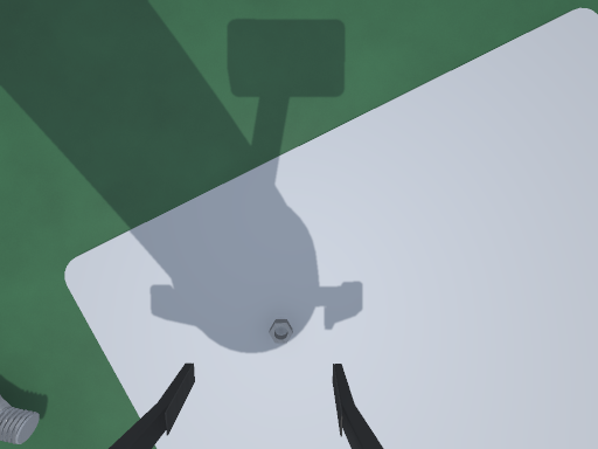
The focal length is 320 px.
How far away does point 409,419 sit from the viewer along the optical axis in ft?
0.69

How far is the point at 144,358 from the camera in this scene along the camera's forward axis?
20.4cm

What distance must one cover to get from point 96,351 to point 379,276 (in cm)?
18.8

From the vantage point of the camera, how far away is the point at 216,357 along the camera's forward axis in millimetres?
205

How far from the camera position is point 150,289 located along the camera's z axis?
0.20m

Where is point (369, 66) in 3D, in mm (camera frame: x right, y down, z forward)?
(45, -100, 202)

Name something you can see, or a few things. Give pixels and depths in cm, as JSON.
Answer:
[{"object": "nut", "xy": [278, 337], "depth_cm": 20.2}]

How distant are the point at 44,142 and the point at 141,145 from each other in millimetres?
59

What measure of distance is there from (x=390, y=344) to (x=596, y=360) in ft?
0.46

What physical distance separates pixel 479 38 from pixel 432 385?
226mm

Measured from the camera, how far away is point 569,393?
214mm

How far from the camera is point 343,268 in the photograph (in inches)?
8.08

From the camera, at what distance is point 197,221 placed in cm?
20.1

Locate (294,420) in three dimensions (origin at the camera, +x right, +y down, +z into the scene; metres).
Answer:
(-0.003, 0.128, 0.209)

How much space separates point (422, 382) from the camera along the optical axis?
0.692ft
